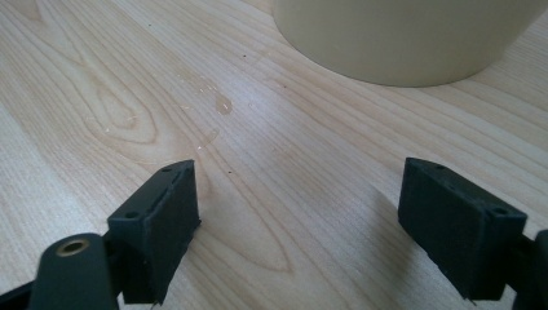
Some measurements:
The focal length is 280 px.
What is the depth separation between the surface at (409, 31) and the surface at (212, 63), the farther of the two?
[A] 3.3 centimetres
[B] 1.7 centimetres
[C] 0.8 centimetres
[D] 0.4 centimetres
A
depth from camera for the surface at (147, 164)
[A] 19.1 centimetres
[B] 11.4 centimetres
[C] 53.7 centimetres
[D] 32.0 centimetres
B
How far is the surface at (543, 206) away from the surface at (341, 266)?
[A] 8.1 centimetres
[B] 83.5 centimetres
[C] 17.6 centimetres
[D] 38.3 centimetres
A
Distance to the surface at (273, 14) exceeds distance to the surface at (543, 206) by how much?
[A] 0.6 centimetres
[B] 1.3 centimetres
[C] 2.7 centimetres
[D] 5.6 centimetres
D
